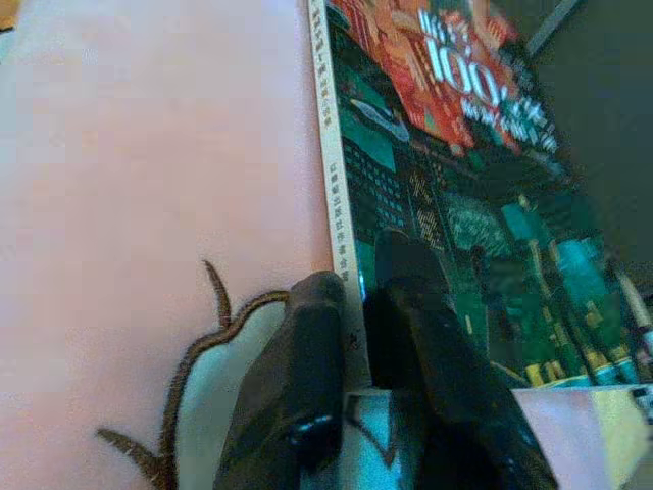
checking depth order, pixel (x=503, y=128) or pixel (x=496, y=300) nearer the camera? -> Pixel (x=496, y=300).
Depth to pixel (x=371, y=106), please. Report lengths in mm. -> Approx. 133 mm.
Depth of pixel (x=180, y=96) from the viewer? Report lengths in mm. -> Approx. 125 mm.
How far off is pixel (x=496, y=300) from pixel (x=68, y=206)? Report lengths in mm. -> Approx. 123 mm.
